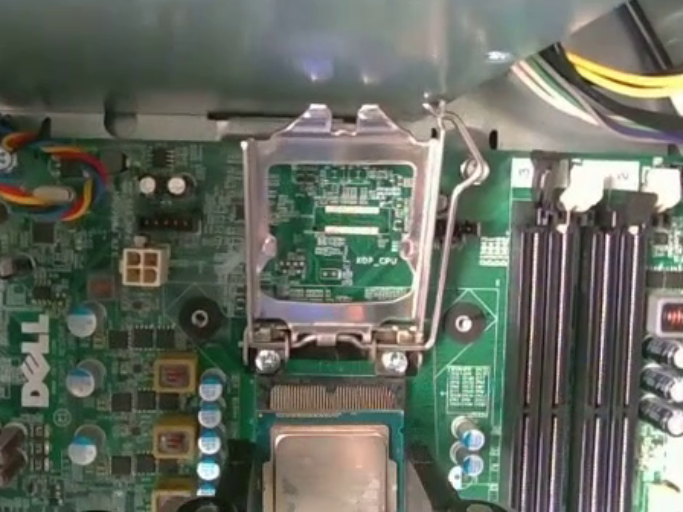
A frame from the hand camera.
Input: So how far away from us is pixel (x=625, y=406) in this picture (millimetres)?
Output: 179
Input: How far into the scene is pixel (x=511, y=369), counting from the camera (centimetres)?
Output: 17.7
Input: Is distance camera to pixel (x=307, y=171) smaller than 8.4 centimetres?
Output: No
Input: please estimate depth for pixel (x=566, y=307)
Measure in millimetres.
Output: 174
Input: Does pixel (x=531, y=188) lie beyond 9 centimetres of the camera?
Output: Yes
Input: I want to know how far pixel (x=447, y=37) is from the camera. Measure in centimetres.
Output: 9.1
